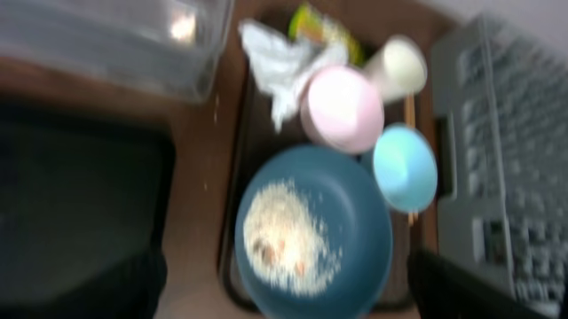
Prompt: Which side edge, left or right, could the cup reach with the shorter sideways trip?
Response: right

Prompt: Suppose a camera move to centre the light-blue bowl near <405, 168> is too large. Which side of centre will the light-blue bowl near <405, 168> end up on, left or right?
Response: left

